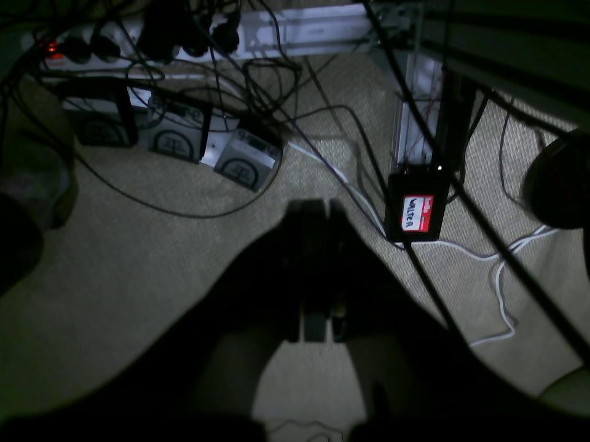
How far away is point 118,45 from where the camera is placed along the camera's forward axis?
45.8 centimetres

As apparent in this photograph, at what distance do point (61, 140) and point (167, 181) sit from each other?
186 mm

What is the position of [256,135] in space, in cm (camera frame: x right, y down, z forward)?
(-6.2, -14.1, 55.5)

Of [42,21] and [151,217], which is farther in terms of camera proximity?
[151,217]

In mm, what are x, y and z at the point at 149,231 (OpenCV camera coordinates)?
(-293, 21, 689)

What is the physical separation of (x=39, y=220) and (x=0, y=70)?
23.5cm

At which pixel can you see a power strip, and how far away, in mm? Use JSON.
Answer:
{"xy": [129, 33], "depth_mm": 450}

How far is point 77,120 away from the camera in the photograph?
0.532 meters

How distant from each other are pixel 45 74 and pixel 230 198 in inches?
12.72

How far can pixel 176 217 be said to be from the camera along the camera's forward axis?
666mm

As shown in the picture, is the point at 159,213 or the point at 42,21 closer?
the point at 42,21

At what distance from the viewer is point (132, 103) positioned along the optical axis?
0.530 m

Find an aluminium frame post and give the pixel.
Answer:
[418, 104]

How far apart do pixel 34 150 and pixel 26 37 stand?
0.631 ft

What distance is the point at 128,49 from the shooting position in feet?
1.509

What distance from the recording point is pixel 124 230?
69.4 cm

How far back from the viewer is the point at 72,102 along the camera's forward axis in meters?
0.516

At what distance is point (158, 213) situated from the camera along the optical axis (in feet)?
2.185
